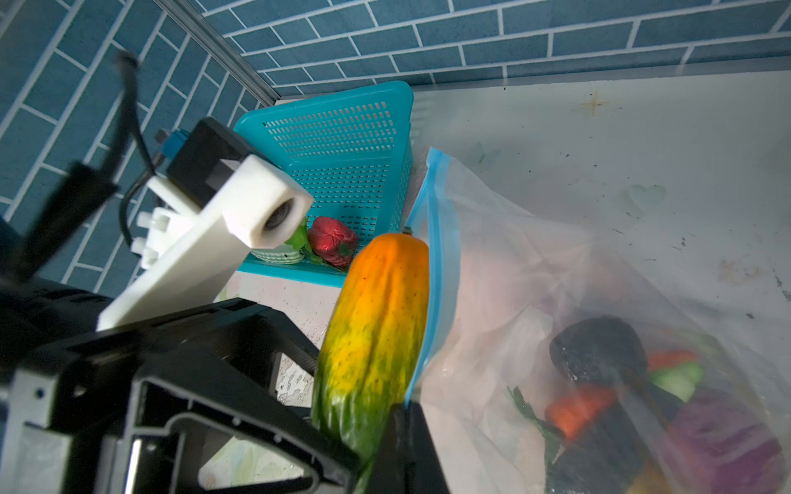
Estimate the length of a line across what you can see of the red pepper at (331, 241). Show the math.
Actual size ≈ 5.6 cm
Endpoints: (323, 258), (342, 223)
Apparent size = √((342 − 323)² + (258 − 223)²) = 40 px
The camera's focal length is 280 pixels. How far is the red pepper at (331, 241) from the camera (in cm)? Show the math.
Distance = focal length × actual size ÷ apparent size = 280 × 5.6 ÷ 40 = 39.2 cm
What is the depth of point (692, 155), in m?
0.308
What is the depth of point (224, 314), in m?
0.132
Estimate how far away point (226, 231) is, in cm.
11.2
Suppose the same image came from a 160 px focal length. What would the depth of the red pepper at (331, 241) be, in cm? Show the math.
Distance = focal length × actual size ÷ apparent size = 160 × 5.6 ÷ 40 = 22.4 cm
